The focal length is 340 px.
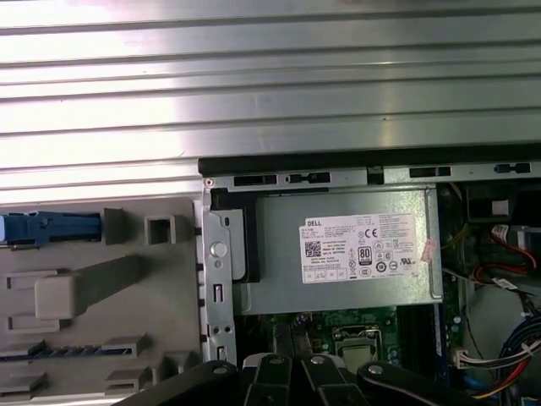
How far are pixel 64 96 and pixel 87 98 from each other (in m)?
0.026

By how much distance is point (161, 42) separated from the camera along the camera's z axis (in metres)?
0.378

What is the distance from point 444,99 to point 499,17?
0.389 ft

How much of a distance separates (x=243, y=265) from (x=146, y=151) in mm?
231

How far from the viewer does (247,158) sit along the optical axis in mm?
207

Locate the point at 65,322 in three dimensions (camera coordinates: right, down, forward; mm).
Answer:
(-221, 125, 357)

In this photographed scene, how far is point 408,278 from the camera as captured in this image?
0.719 feet

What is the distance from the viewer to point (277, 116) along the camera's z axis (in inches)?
14.96

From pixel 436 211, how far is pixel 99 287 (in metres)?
0.262

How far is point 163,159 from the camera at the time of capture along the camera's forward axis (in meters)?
0.375

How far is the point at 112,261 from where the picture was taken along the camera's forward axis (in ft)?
1.033

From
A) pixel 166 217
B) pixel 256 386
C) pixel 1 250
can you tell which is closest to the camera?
pixel 256 386

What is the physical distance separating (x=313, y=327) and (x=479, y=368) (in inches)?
6.77

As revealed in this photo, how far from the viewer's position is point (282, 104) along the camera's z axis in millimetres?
381

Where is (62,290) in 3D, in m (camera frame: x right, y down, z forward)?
(-0.143, 0.057, 0.227)

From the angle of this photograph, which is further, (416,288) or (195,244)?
(195,244)

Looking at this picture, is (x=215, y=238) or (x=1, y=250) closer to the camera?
(x=215, y=238)

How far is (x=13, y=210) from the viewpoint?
1.193 feet

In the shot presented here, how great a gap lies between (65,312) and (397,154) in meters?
0.244

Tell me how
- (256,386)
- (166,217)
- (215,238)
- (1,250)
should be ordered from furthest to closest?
(1,250) > (166,217) > (215,238) > (256,386)

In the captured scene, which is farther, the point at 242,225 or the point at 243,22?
the point at 243,22

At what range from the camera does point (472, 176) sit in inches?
8.38

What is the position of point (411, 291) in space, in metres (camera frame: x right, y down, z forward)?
(0.093, 0.056, 0.219)
